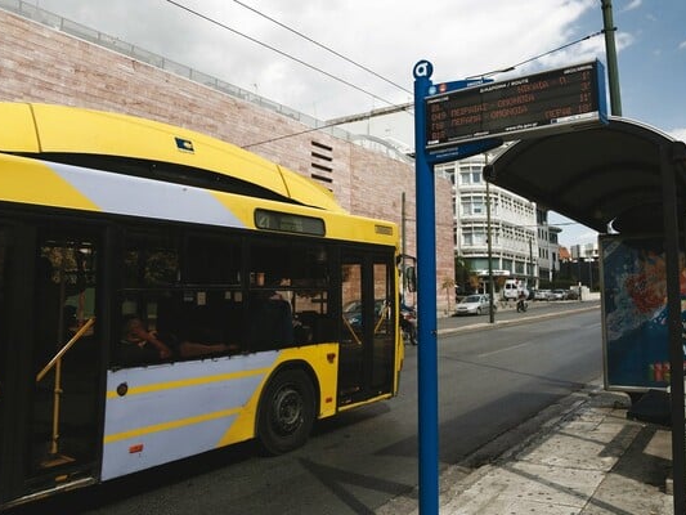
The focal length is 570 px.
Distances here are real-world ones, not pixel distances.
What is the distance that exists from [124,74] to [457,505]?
21.0 metres

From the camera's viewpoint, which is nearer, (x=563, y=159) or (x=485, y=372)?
(x=563, y=159)

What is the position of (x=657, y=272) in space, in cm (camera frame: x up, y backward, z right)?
(-20, -782, 424)

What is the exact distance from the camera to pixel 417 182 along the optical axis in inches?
150

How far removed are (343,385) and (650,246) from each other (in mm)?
4564

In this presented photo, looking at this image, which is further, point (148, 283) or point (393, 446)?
point (393, 446)

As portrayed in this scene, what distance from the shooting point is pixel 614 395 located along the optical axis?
31.0ft

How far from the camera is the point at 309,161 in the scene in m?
32.2

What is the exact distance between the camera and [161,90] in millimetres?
22908

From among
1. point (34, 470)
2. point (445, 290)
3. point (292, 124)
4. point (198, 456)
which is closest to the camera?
point (34, 470)

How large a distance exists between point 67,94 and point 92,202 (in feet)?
56.1

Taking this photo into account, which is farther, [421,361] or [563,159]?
[563,159]

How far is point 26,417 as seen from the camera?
4.09 m

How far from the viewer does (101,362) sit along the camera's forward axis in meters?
4.64

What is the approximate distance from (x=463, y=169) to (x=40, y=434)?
7703cm

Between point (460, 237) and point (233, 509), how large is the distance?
248 ft

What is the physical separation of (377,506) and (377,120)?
2490 inches

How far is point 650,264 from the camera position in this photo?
786 cm

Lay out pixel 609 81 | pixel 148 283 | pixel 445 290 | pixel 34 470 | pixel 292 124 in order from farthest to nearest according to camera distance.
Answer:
pixel 445 290, pixel 292 124, pixel 609 81, pixel 148 283, pixel 34 470

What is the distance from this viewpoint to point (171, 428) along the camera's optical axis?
5.16 m

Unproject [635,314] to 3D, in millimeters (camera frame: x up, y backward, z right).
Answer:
(-788, -7956, 4020)

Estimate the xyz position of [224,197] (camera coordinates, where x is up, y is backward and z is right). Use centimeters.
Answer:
(62, -586, -123)

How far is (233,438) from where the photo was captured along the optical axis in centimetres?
591
